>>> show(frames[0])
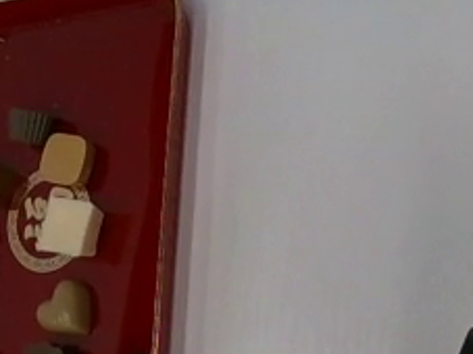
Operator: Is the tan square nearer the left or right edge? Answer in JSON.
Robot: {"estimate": "left"}
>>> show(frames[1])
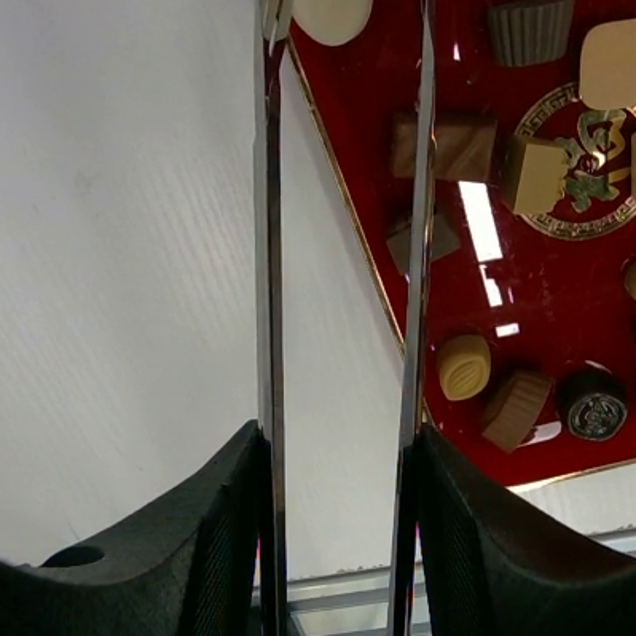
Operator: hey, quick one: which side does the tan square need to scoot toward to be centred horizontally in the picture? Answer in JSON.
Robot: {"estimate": "left"}
